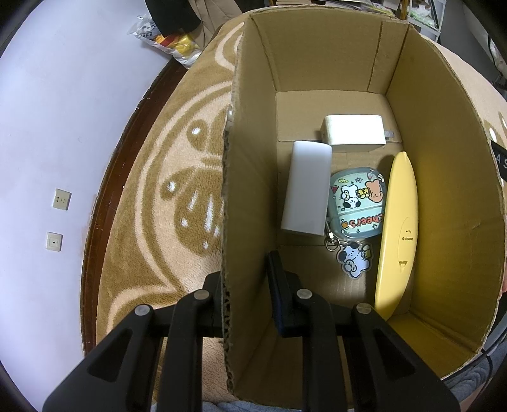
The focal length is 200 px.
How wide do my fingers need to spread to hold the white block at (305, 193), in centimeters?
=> Around 2.8 cm.
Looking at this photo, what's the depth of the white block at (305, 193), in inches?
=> Around 4.7 in.
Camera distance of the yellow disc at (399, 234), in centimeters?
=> Around 11.4 cm.
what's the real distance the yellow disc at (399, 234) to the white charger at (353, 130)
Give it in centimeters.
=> Around 8.6 cm.
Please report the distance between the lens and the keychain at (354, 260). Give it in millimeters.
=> Around 144 mm.
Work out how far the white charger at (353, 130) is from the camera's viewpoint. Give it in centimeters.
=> Around 12.4 cm.
